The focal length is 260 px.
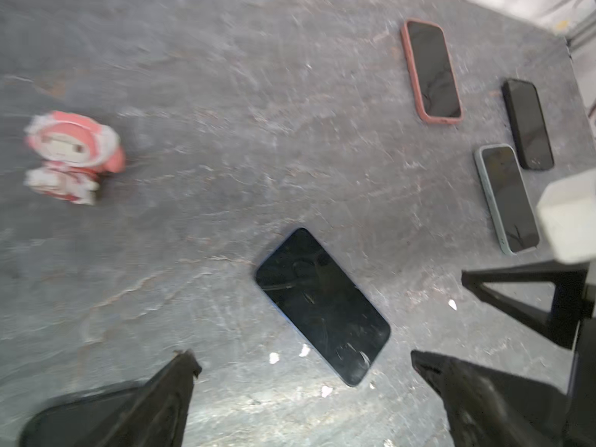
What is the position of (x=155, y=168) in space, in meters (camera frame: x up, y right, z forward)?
(0.047, -0.129, 0.244)

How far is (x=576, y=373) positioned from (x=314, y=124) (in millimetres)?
278

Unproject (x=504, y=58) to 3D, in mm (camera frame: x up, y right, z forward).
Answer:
(277, 370, 426)

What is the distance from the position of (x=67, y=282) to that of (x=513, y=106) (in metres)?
0.599

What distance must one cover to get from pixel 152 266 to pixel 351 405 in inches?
8.67

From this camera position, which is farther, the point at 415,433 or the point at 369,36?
the point at 369,36

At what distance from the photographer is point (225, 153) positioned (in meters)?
0.263

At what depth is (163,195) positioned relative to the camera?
241 mm

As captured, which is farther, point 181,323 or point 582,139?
point 582,139

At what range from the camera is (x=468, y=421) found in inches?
2.95

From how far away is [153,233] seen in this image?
0.764 feet

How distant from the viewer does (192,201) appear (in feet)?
0.807

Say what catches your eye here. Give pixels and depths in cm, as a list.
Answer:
- small pink doll (74, 156): 19.8 cm

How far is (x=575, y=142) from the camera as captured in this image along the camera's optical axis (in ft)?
1.436

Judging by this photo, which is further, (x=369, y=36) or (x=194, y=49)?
(x=369, y=36)

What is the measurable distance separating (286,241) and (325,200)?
6.7 centimetres

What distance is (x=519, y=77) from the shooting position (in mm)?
428

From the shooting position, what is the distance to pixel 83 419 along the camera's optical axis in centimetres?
19.6
